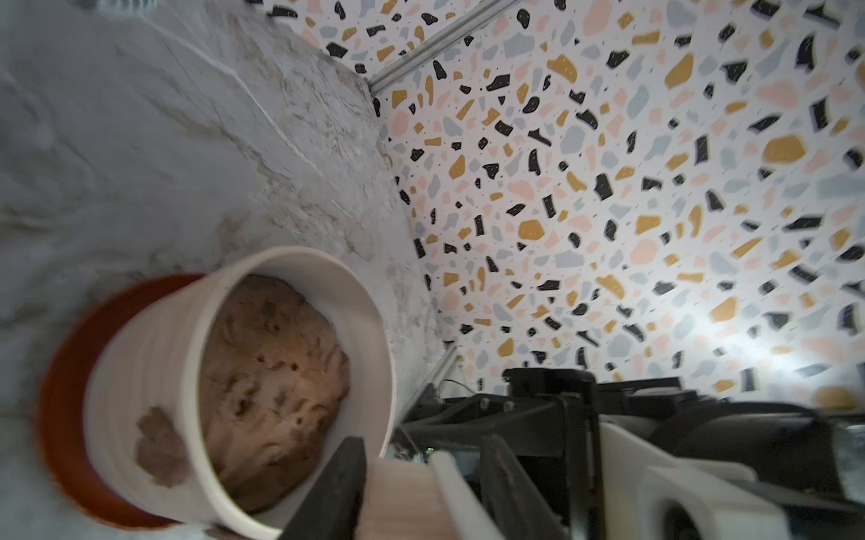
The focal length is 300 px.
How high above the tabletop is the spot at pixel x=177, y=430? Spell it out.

Seventeen centimetres.

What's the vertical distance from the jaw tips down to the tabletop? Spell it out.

Thirty-one centimetres.

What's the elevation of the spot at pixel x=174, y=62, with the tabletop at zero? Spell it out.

Zero centimetres.

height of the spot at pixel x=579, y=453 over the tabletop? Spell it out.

Thirty-five centimetres.

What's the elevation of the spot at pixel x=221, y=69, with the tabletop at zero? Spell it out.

Zero centimetres.

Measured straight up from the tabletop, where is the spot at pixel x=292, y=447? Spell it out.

Eleven centimetres.

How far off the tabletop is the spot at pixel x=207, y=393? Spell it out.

Twelve centimetres.

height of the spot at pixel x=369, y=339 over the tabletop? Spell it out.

Fifteen centimetres.

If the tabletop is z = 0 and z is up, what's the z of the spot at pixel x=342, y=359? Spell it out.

Twelve centimetres.

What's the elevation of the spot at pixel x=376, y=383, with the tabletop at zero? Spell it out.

Fifteen centimetres.

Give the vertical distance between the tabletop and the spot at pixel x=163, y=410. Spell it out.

Fifteen centimetres.

